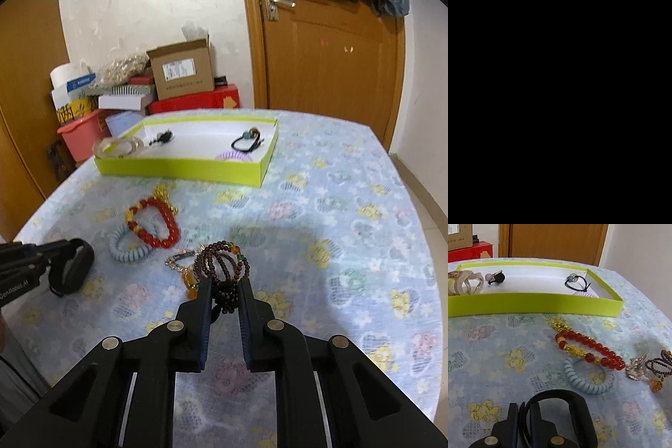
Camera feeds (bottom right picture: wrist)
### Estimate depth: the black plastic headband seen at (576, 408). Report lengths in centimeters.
11.6 cm

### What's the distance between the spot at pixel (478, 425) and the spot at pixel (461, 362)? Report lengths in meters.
0.070 m

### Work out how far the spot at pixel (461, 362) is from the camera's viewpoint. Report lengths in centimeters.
14.3 cm

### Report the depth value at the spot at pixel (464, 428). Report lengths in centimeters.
9.7 cm

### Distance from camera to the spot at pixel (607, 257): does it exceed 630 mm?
yes

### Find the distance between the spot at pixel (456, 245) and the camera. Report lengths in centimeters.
60.3 cm

